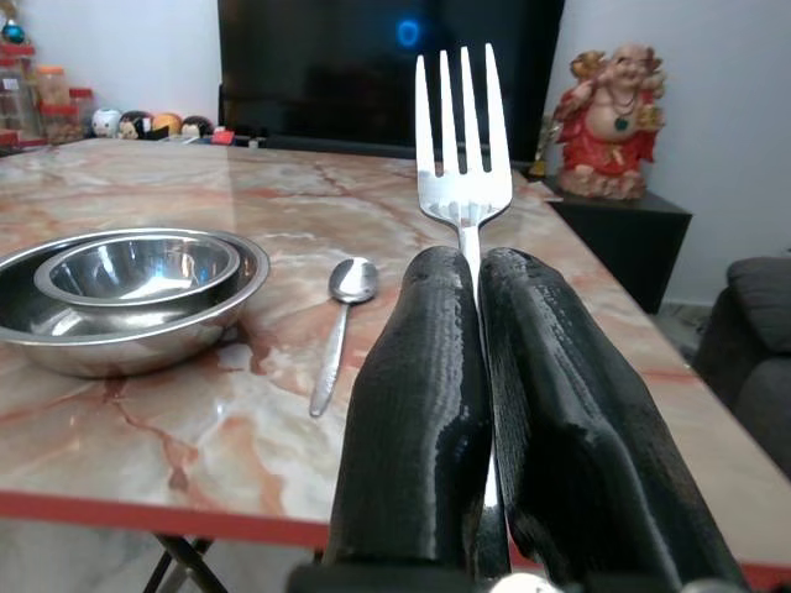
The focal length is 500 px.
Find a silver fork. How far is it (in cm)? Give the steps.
Location: (462, 200)
Opposite edges: (418, 181), (509, 170)
Size in the image = √((509 - 418)² + (181 - 170)²) = 92 px
Physical size ≈ 2.3 cm
Distance from the camera = focal length · physical size / size in the image = 500 · 2.3 / 92 = 12.5 cm
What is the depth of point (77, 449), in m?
0.230
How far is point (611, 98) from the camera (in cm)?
146.9
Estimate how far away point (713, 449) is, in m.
0.267
